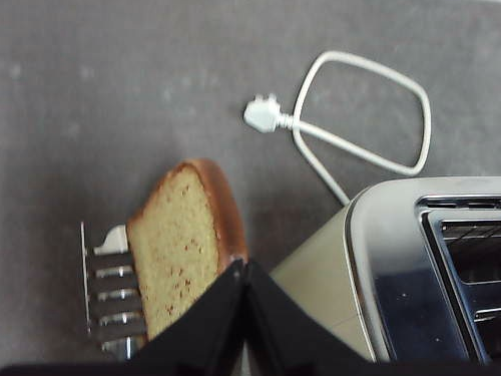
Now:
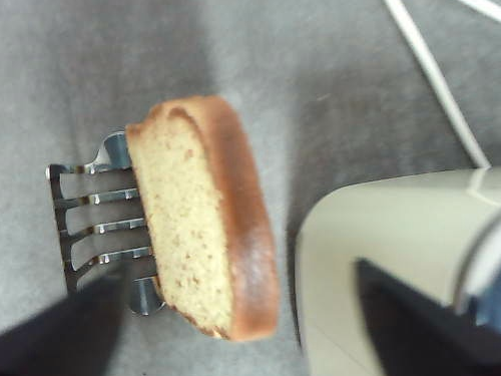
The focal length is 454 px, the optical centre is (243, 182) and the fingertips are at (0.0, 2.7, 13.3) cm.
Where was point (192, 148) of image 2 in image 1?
[190, 182]
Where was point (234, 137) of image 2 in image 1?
[220, 179]
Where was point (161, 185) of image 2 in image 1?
[159, 237]
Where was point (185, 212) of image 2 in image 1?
[181, 236]
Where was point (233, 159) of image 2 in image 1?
[221, 188]
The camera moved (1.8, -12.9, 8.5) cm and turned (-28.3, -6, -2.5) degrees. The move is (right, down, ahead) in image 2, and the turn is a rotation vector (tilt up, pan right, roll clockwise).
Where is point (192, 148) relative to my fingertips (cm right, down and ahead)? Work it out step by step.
Same point in image 1: (190, 182)
Lens distortion: small
With the camera's turn undone = (190, 182) rotated by (28.3, 6, 2.5) degrees = (240, -63)
Disparity in y = -63 − 148 = -211 px
Pixels from centre = -63 − 182 = -245 px
Depth = (focal length × move down − pixels from centre × move ahead) ÷ disparity = (454 × (-12.9) − (-245) × 8.5) ÷ (-211) = (-5856.6 − (-2082.5)) ÷ (-211) = -3774.1 ÷ (-211) = 17.9 cm
Right of the camera = (x − centre x) × depth ÷ focal length = (192 − 243) × 17.9 ÷ 454 = -2.0 cm
Down from the camera = (y − centre y) × depth ÷ focal length = (148 − 182) × 17.9 ÷ 454 = -1.3 cm
From the fingertips = (right, down, depth) − fingertips = (-2.0, -1.3, 17.9) − (0.0, 2.7, 13.3) = (-2.0, -4.0, 4.6) cm
Between the fingers? no
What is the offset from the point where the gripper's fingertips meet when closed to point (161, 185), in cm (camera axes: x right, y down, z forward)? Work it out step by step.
Same point in image 1: (159, 237)
Lens distortion: small
With the camera's turn undone = (159, 237) rotated by (28.3, 6, 2.5) degrees = (207, 2)
Disparity in y = 2 − 185 = -183 px
Pixels from centre = 2 − 182 = -180 px
Depth = (focal length × move down − pixels from centre × move ahead) ÷ disparity = (454 × (-12.9) − (-180) × 8.5) ÷ (-183) = (-5856.6 − (-1530)) ÷ (-183) = -4326.6 ÷ (-183) = 23.6 cm
Right of the camera = (x − centre x) × depth ÷ focal length = (161 − 243) × 23.6 ÷ 454 = -4.3 cm
Down from the camera = (y − centre y) × depth ÷ focal length = (185 − 182) × 23.6 ÷ 454 = 0.2 cm
From the fingertips = (right, down, depth) − fingertips = (-4.3, 0.2, 23.6) − (0.0, 2.7, 13.3) = (-4.3, -2.5, 10.3) cm
Between the fingers? no
